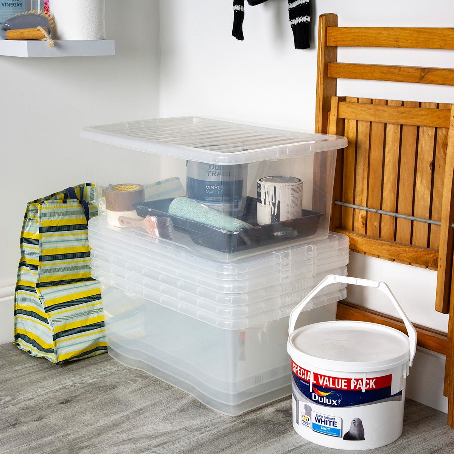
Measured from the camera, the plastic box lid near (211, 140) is 2.29 m away.
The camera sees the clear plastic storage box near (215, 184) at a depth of 2.17 m.
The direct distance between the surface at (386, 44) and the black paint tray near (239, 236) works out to 0.57 m.
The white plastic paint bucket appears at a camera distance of 2.01 m.
